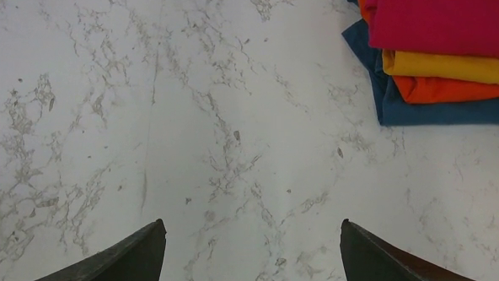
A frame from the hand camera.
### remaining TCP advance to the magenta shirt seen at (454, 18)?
270 millimeters

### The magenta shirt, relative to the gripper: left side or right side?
Right

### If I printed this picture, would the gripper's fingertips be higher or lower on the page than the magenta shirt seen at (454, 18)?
Lower

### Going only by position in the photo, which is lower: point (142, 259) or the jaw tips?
Point (142, 259)

